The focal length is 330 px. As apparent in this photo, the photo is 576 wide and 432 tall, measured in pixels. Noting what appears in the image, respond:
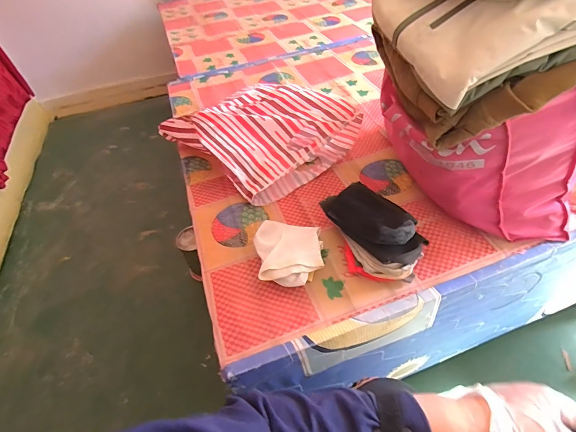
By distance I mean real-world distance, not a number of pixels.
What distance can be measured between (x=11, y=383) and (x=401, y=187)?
1.204 meters

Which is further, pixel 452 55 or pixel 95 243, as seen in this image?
pixel 95 243

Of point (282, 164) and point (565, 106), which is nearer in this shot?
point (565, 106)

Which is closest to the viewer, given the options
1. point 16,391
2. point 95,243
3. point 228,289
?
point 228,289

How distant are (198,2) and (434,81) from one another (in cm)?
159.2

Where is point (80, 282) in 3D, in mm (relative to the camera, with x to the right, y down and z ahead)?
(-770, 248, 1260)

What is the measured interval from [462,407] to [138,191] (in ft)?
4.498

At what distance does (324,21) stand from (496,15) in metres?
1.101

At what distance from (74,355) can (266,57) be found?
1124 millimetres

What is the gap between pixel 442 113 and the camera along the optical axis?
17.01 inches

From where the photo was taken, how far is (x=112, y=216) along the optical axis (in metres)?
1.311

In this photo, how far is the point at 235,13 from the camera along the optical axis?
1478 millimetres

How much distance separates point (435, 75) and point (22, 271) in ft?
4.948

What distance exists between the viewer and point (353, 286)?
1.739 ft

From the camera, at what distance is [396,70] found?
511 millimetres

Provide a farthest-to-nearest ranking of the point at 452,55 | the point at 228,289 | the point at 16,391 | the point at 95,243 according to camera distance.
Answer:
the point at 95,243
the point at 16,391
the point at 228,289
the point at 452,55

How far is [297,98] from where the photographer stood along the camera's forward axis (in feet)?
2.400

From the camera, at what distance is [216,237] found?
2.049 ft

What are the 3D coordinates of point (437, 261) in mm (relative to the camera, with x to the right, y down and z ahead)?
(248, 76, 550)

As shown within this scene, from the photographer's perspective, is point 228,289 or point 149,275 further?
point 149,275

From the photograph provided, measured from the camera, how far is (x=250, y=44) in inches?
48.71

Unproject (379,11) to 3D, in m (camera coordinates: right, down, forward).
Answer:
(0.132, -0.295, 0.480)

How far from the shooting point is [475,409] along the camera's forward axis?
0.309m
